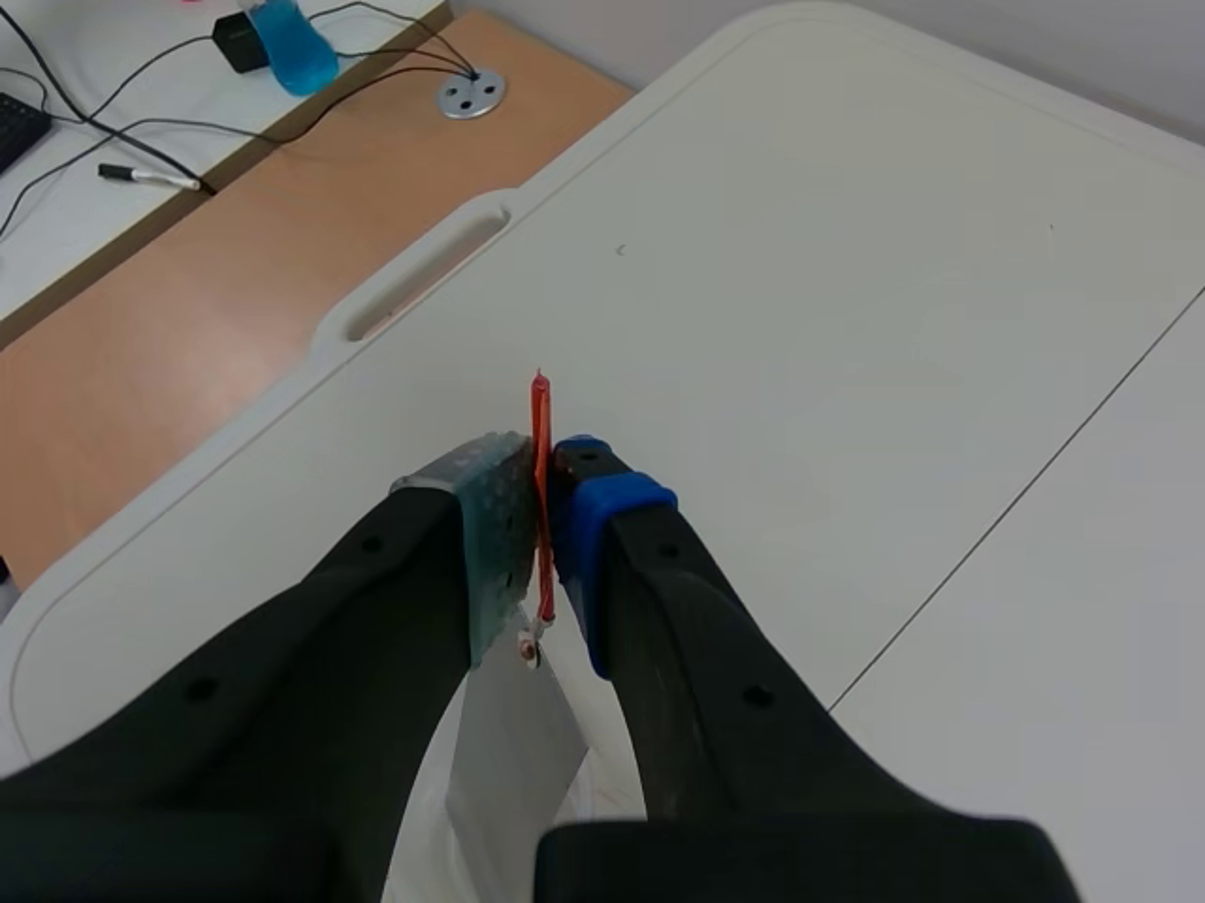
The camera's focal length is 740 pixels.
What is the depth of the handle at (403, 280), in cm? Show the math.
Physical span ~ 13.0 cm
Endpoints: (318, 348), (515, 194)
Apparent span = sqrt((515 - 318)**2 + (348 - 194)**2) = 250 px
Depth = focal length * physical span / apparent span = 740 * 13.0 / 250 = 38.5 cm
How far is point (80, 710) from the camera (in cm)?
30.1
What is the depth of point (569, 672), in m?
0.283
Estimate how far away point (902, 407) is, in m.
0.309
